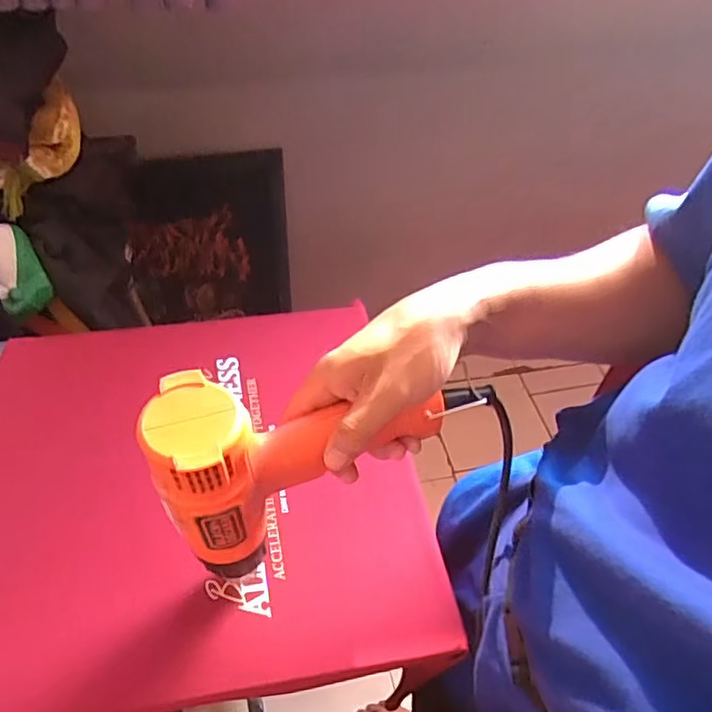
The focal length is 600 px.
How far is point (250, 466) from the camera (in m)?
0.367
